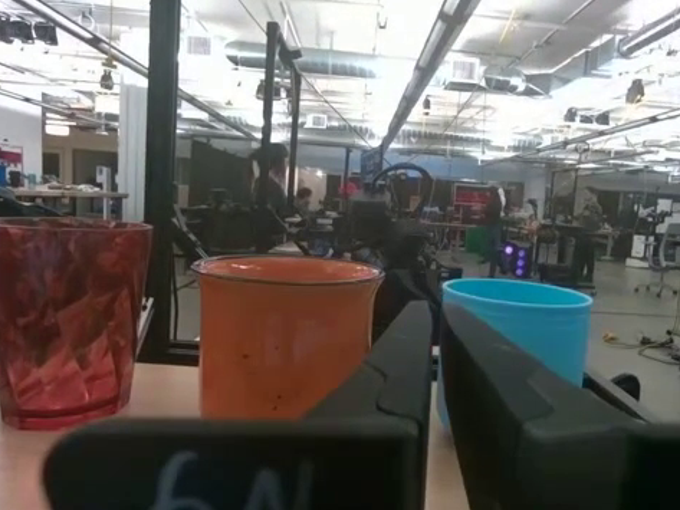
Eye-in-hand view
Operator: What's the depth of the spot at pixel [335, 160] in this frame? Answer in a sentence.
Robot: From the viewpoint of this photo, the spot at pixel [335, 160] is 5.04 m away.
Operator: Taking 5 m as the threshold, is the spot at pixel [212, 203] beyond it from the camera? True or false?
Robot: False.
Operator: Relative to the camera, is the spot at pixel [630, 125] nearer than the spot at pixel [128, 329]? True or false?
Robot: False.
Operator: Can you tell if the spot at pixel [463, 167] is more than 7.8 m away from the camera? True or false?
Robot: False.
Operator: What's the depth to the spot at pixel [348, 85]? Answer in a sentence.
Robot: The spot at pixel [348, 85] is at a depth of 4.98 m.
Operator: How far away does the spot at pixel [206, 68] sit from the point where this was shot? Answer in a sentence.
Robot: Looking through the camera, the spot at pixel [206, 68] is about 4.85 m away.
Operator: Any idea how far the spot at pixel [128, 329] is from the spot at pixel [463, 167]? Answer in a sentence.
Robot: The straight-line distance between the spot at pixel [128, 329] and the spot at pixel [463, 167] is 5.34 m.
